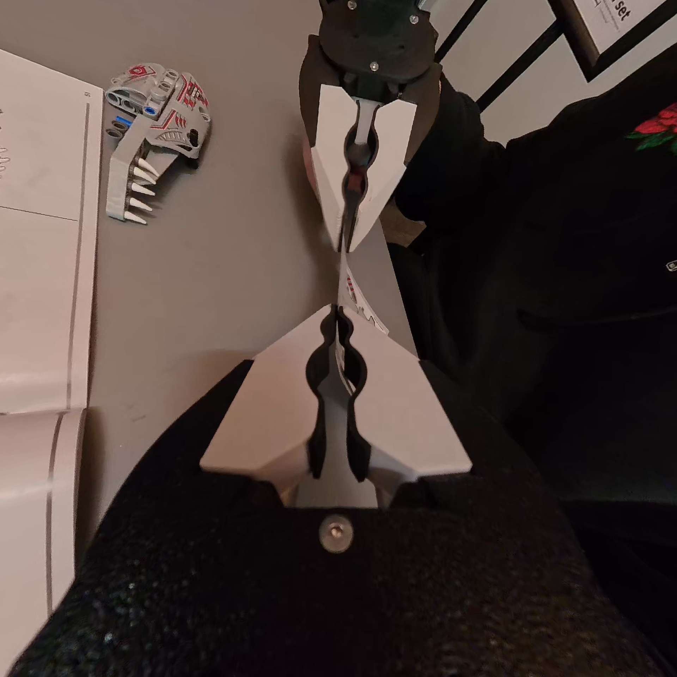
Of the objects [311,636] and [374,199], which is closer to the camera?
[311,636]

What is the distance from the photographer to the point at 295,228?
23.6 centimetres

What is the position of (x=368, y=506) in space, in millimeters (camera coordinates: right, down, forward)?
(21, 117, 198)

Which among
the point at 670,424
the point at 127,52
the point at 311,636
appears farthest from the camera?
the point at 127,52

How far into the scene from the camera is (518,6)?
2041 mm

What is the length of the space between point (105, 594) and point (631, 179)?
35.9 centimetres

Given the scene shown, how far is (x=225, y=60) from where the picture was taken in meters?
0.247

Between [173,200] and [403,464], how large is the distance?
207mm

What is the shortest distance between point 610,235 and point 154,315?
12.85 inches

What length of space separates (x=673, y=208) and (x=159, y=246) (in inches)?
13.66

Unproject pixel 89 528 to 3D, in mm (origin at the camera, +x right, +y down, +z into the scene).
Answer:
(-106, 80, 120)

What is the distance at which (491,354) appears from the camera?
0.247 meters

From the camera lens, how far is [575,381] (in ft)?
0.695

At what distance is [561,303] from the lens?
23.0cm

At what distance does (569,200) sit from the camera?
9.73 inches

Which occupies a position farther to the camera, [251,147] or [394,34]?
[251,147]

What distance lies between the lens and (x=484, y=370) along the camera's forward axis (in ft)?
0.808

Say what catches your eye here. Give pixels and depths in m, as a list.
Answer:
- partly built grey Lego model (157, 135): 0.165 m
- sheet (353, 293): 0.170 m
- grey table (219, 293): 0.183 m
- black sweatshirt (549, 256): 0.243 m
